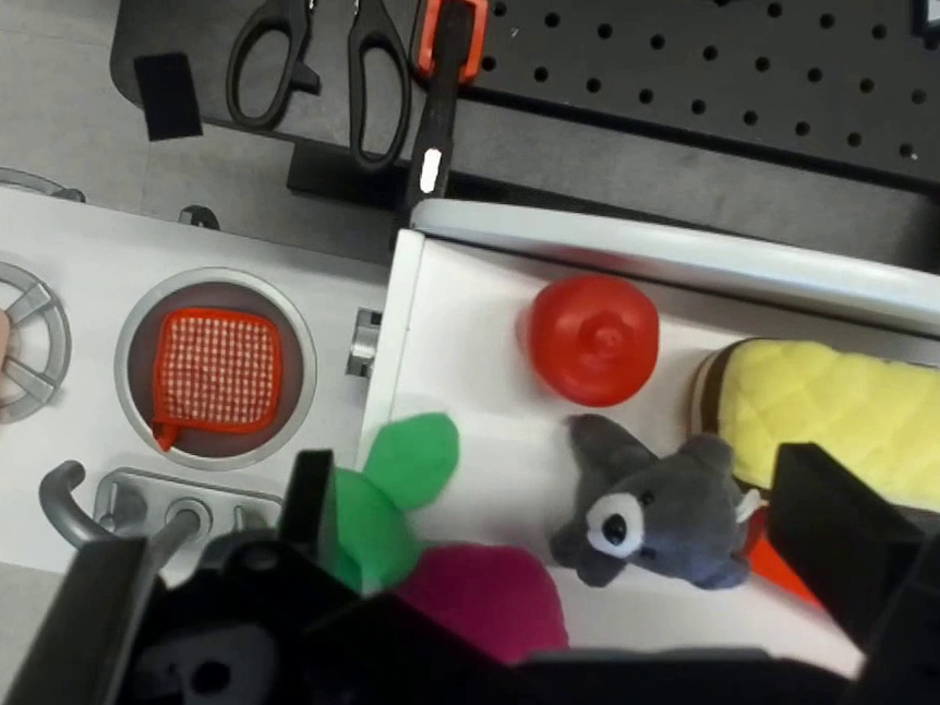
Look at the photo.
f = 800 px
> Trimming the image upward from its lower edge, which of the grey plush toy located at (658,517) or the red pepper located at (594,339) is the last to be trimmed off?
The red pepper
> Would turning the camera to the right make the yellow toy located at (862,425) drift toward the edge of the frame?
No
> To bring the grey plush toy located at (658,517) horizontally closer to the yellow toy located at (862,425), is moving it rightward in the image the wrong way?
No
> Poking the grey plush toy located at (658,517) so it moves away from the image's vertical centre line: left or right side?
Left
